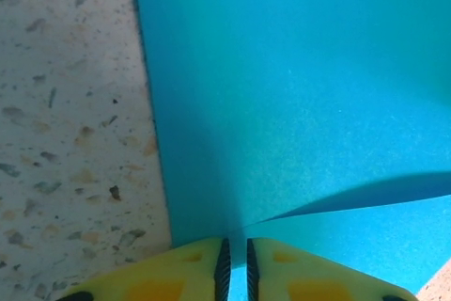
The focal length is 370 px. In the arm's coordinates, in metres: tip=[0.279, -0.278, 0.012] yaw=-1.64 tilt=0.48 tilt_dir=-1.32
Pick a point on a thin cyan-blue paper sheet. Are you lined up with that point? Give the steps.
Thin cyan-blue paper sheet: pixel (337, 40)
Going straight down, the gripper lands at: (233, 249)
Offset right in the picture ≈ 0.027 m
Offset up in the picture ≈ 0.052 m
Picture right, in the arm's axes = (cos(yaw), sin(yaw)) = (cos(-1.64), sin(-1.64)) = (-0.069, -0.998)
Picture up, in the arm's axes = (-sin(yaw), cos(yaw)) = (0.998, -0.069)
Move = offset right × picture right + offset up × picture up = 0.027 × (-0.069, -0.998) + 0.052 × (0.998, -0.069) = (0.050, -0.031) m
Goal = tip + move = (0.279, -0.278) + (0.050, -0.031) = (0.329, -0.309) m
Length of the move = √(0.050² + (-0.031)²) = 0.059 m
Lined up (within 0.02 m)? 0.059 ≥ 0.02, so no
